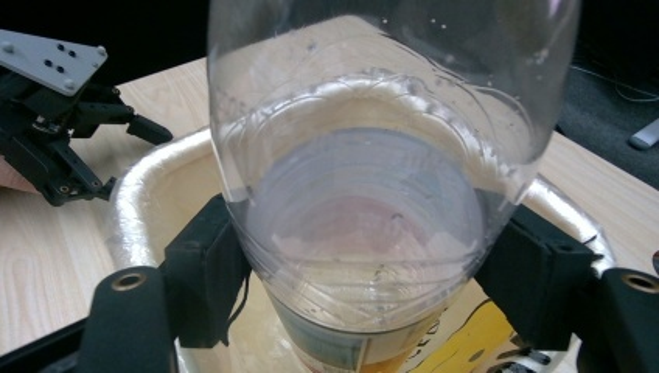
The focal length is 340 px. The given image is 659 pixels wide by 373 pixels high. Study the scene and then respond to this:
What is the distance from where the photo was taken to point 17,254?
0.280 meters

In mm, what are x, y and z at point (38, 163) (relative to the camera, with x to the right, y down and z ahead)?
(-215, -16, 248)

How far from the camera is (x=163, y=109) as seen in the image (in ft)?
1.334

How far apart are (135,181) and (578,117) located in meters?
1.773

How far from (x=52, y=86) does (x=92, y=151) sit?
0.484 ft

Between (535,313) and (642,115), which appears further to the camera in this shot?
(642,115)

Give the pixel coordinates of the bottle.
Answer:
(389, 156)

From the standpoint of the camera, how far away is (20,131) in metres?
0.247

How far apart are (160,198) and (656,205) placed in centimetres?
44.4

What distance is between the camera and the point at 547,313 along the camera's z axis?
0.239 ft

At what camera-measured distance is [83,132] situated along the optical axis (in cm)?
32.9

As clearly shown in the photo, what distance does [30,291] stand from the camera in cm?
26.1

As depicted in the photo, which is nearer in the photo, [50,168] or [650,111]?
[50,168]

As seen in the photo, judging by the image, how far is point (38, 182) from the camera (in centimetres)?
25.4

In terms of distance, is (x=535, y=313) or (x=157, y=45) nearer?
(x=535, y=313)

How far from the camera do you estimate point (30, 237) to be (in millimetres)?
290

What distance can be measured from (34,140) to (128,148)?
0.110 meters

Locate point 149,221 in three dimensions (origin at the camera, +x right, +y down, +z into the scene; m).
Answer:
(-0.073, 0.015, 0.138)
